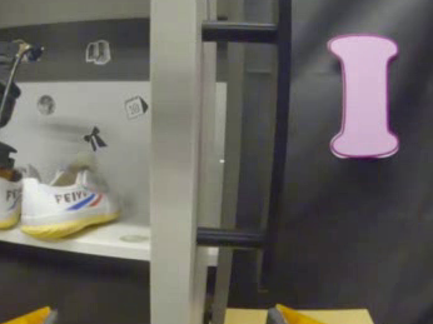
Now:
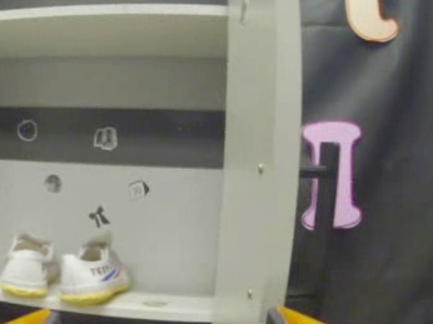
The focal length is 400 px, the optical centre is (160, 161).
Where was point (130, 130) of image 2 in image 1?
[125, 42]
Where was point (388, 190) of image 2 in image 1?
[430, 118]
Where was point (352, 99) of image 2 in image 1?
[387, 13]
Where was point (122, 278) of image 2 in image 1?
[102, 207]
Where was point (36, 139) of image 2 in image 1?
[28, 59]
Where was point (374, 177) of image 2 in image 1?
[414, 101]
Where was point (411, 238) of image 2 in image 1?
out of view
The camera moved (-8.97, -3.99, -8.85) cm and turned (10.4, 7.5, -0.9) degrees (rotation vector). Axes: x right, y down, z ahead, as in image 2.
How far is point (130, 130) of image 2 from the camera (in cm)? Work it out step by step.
Match in image 1: (125, 42)
Lens distortion: too large to triangulate
Depth by eye ≈ 78.0 cm
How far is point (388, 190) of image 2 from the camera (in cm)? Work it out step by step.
Match in image 1: (430, 118)
Lens distortion: too large to triangulate
Depth by eye ≈ 95.6 cm
